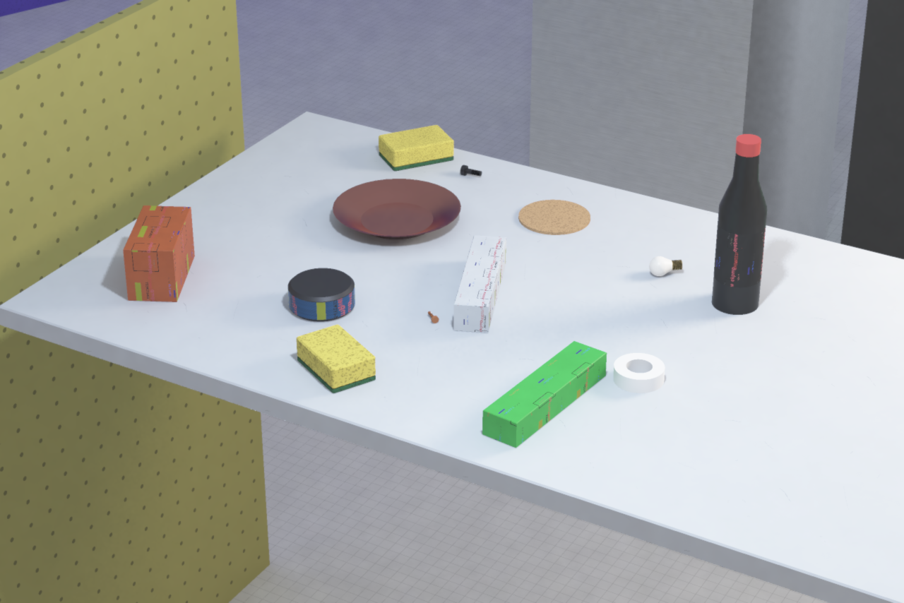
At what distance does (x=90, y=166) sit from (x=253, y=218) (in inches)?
10.80

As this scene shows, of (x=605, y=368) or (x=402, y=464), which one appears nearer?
(x=605, y=368)

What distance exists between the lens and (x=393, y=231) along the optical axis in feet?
8.605

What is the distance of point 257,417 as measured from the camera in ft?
10.973

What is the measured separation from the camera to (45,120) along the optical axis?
2649 mm

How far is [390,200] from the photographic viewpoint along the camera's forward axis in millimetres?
2702

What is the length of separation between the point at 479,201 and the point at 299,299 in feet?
1.325

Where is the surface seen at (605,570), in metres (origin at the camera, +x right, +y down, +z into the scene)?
(0.280, 0.491, 3.497)

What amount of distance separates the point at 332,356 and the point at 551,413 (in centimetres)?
27.1

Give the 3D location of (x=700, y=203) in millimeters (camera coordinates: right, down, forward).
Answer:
(519, -206, 4011)

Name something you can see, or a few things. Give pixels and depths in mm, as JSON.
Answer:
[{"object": "plate", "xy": [396, 207], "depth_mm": 2686}, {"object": "box", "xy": [159, 253], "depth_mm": 2429}]

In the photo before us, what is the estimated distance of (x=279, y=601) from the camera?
3422 mm

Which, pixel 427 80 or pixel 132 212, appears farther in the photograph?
pixel 427 80

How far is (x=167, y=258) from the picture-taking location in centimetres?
243.1

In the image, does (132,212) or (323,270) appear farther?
(132,212)

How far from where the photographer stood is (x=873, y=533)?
2.034m

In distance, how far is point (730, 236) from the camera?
238.3cm

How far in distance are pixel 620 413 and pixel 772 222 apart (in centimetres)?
206.1
